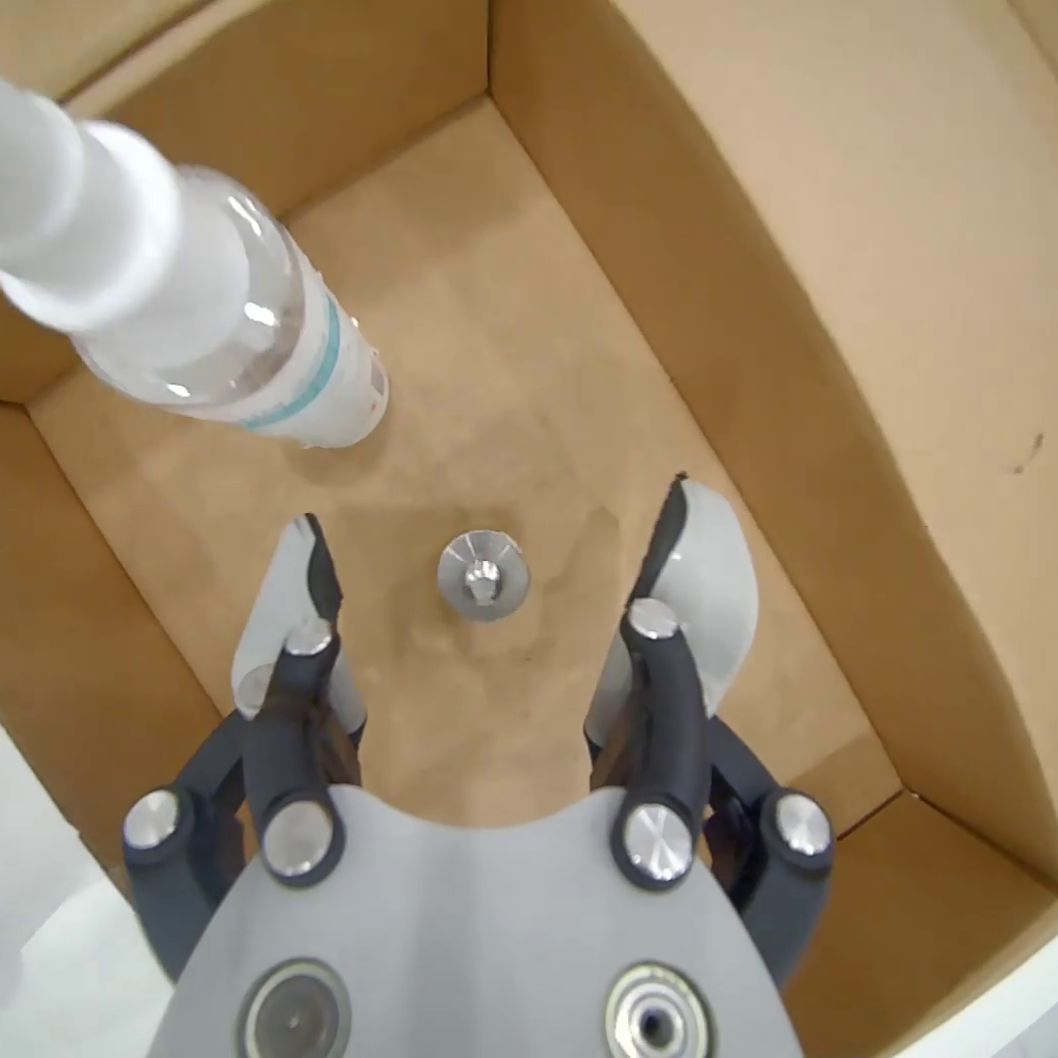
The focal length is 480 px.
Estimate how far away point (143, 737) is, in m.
0.139
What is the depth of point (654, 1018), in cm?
4.4
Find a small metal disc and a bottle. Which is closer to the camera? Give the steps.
Small metal disc: pixel (482, 574), depth ≈ 12.4 cm
Bottle: pixel (175, 285), depth ≈ 6.1 cm
Comparison: 6.1 < 12.4
Closer to the camera: bottle
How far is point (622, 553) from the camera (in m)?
0.172
